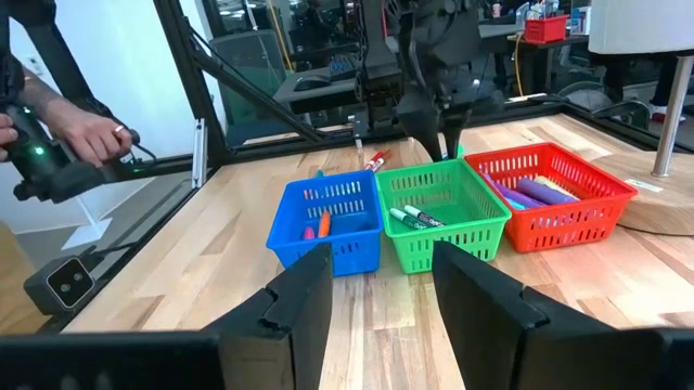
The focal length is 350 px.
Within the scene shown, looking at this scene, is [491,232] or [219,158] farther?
[219,158]

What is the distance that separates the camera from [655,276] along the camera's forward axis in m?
0.288

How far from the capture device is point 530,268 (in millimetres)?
322

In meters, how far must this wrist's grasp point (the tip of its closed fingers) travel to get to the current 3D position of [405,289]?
0.232

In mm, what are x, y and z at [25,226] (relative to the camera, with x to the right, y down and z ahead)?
(-2120, 206, 2290)

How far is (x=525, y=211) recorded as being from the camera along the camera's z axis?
1.029ft

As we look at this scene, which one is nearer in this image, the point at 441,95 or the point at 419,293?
the point at 419,293

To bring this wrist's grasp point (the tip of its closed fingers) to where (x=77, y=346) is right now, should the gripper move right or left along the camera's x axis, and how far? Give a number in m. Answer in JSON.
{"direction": "left", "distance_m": 0.039}

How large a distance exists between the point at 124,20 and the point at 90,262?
2.564 m

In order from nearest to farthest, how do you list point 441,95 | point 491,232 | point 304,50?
point 491,232, point 441,95, point 304,50

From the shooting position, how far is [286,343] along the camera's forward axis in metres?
0.059

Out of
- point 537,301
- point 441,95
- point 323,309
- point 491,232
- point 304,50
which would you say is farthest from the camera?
point 304,50

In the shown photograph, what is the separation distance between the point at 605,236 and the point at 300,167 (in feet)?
1.634

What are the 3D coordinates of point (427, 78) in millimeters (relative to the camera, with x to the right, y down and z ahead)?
(92, -138, 414)

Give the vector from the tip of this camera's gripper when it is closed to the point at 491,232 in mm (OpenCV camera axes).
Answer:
(116, 14, 204)

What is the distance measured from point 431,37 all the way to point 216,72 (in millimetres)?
507

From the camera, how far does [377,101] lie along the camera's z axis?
686 mm

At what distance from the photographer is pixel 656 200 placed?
0.339m

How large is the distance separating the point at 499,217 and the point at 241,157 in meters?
0.610

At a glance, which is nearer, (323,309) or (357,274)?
(323,309)

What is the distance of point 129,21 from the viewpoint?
2.363m

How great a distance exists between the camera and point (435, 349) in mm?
263

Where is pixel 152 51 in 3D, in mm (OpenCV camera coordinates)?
(-1414, -1037, 2518)

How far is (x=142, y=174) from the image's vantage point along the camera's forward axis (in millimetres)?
797

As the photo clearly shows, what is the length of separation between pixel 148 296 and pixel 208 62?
508mm

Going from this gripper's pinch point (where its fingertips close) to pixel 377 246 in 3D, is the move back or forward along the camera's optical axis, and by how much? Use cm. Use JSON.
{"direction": "forward", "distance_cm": 22.5}

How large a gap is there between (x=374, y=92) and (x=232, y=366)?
0.665 metres
